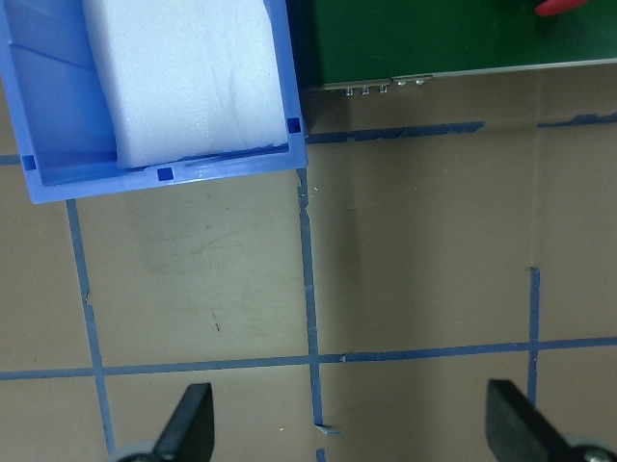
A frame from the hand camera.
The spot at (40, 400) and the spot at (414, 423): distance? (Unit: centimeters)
About 42.4 cm.

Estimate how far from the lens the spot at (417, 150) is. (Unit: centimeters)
About 44.7 cm.

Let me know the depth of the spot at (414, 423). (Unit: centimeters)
About 50.6 cm.

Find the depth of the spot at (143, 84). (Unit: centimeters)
About 40.6 cm.

